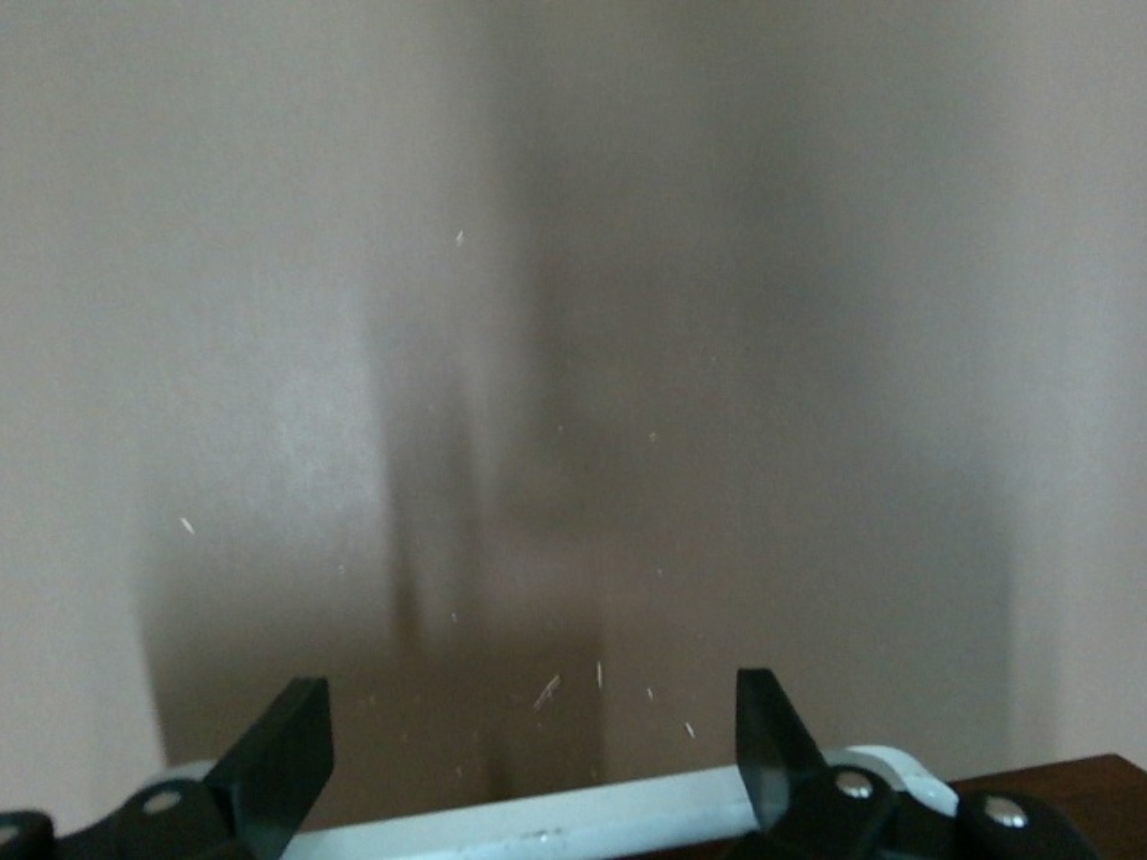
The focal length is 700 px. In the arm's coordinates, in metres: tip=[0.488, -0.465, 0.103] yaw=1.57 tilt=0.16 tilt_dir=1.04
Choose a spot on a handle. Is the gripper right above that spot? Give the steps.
Handle: pixel (574, 816)
Where the gripper would land: (514, 553)
Gap right in the picture ≈ 0.005 m
Gap up in the picture ≈ -0.007 m
Picture right, in the arm's axes = (cos(yaw), sin(yaw)) = (cos(1.57), sin(1.57)) = (0.001, 1.000)
Picture up, in the arm's axes = (-sin(yaw), cos(yaw)) = (-1.000, 0.001)
Move = gap right × picture right + gap up × picture up = 0.005 × (0.001, 1.000) + (-0.007) × (-1.000, 0.001) = (0.007, 0.005) m
Target = tip + move = (0.488, -0.465) + (0.007, 0.005) = (0.495, -0.460) m
Length of the move = √(0.007² + 0.005²) = 0.009 m
Lined up (within 0.02 m)? 0.009 < 0.02, so yes
